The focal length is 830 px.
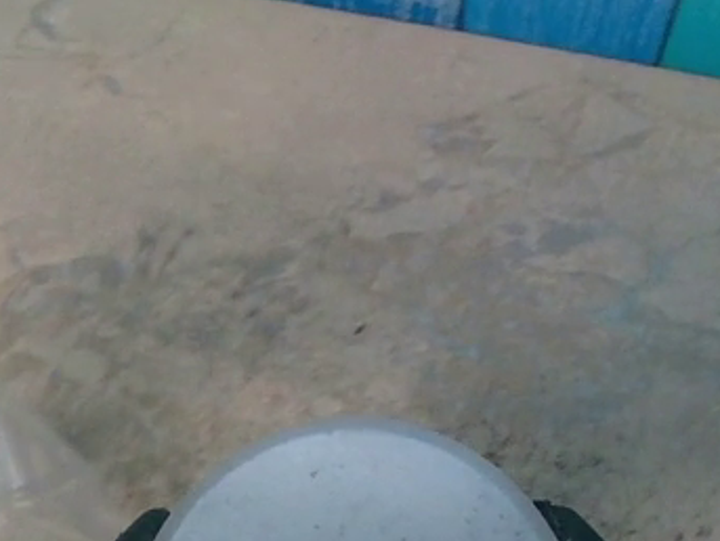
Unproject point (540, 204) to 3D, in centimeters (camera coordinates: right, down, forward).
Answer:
(7.3, -2.7, 33.2)

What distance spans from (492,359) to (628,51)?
17.8 centimetres

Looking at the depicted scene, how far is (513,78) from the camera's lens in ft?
1.210

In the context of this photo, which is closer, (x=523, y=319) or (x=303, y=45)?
(x=523, y=319)

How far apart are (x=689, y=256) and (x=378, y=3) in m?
0.199

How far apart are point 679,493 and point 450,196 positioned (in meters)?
0.141

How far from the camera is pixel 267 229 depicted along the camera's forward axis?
0.335m

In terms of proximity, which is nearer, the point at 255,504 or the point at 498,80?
the point at 255,504

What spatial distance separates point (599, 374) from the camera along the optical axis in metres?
0.293

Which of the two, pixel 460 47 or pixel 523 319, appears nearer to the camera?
pixel 523 319

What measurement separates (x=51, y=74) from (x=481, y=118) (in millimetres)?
205

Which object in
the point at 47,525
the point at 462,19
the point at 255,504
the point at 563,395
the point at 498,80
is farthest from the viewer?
the point at 462,19

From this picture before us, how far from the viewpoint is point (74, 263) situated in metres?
0.333

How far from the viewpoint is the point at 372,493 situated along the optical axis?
0.289ft

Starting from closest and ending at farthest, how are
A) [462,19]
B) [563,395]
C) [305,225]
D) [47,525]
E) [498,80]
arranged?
[47,525]
[563,395]
[305,225]
[498,80]
[462,19]

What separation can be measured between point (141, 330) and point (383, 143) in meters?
0.128

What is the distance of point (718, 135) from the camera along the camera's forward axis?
345mm

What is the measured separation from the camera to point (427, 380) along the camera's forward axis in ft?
0.972

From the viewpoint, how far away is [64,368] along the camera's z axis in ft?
1.012

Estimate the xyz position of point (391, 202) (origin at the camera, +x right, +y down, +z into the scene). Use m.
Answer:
(0.013, -0.028, 0.338)

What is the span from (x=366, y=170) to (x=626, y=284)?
11.4cm

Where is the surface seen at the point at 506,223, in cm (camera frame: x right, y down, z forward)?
(5.8, -1.9, 32.9)

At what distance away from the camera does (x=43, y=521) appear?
0.200 metres
